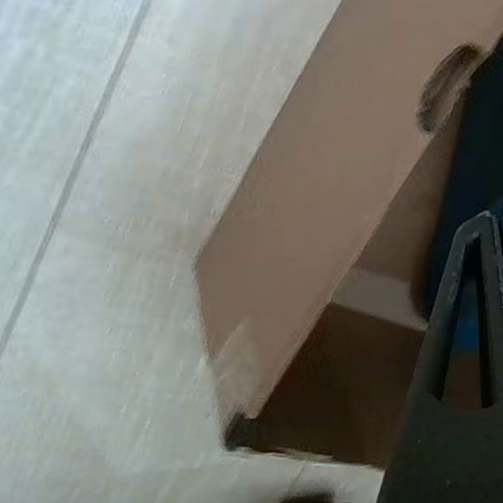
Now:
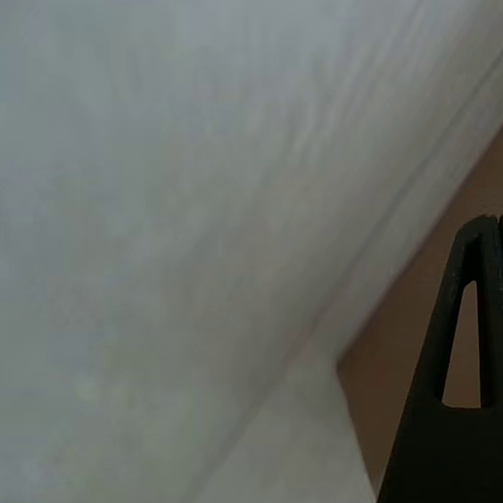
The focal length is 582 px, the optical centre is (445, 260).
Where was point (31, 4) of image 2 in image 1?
out of view
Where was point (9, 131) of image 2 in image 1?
out of view
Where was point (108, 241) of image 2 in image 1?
out of view
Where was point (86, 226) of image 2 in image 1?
out of view
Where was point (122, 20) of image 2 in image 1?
out of view
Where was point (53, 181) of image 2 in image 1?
out of view
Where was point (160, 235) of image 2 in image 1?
out of view
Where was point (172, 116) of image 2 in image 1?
out of view
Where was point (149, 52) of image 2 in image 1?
out of view
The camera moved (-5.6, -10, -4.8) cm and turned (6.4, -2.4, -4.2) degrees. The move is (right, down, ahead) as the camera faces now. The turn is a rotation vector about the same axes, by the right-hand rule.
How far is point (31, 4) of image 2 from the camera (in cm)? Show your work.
In image 1: out of view, so can't triangulate
Depth ≈ 21.8 cm
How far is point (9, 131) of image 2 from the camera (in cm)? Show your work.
In image 1: out of view, so can't triangulate
Depth ≈ 23.4 cm
